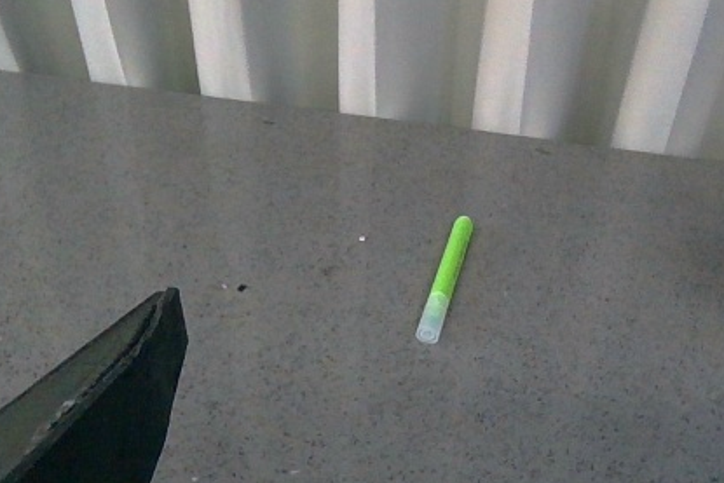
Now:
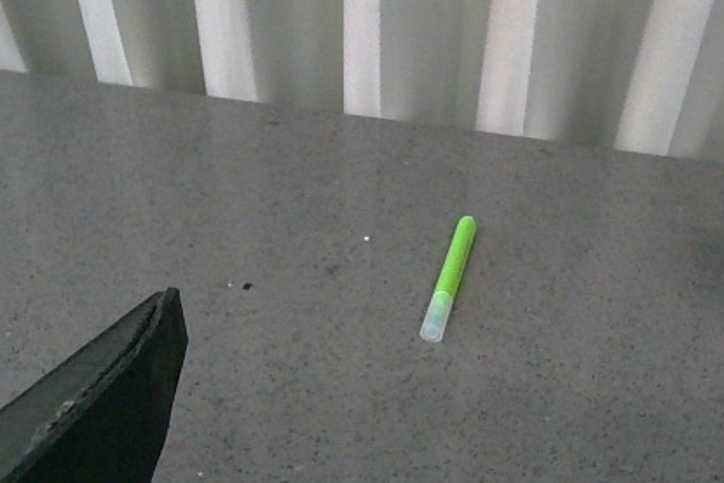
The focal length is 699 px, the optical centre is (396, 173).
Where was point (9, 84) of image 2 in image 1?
[1, 84]
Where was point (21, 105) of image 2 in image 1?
[14, 105]
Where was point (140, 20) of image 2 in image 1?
[133, 19]
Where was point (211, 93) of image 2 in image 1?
[206, 92]
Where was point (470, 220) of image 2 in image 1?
[466, 220]
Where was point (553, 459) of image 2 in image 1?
[551, 462]
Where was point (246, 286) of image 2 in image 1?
[241, 288]
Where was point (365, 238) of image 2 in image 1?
[360, 238]
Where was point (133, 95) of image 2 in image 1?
[127, 94]
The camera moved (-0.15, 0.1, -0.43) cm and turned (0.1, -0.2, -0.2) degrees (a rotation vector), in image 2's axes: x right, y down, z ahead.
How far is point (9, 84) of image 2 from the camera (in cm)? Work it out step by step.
Same point in image 1: (1, 84)
Lens distortion: small
Without the rotation = (1, 84) rotated by (-0.1, 0.2, 0.2) degrees = (5, 84)
Disparity in x = 5 - 9 = -4 px, too small to triangulate
Depth ≈ 77.2 cm
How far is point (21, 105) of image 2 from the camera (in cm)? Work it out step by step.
Same point in image 1: (14, 105)
Lens distortion: small
Without the rotation = (14, 105) rotated by (-0.1, 0.2, 0.2) degrees = (17, 105)
Disparity in x = 17 - 21 = -4 px, too small to triangulate
Depth ≈ 73.2 cm
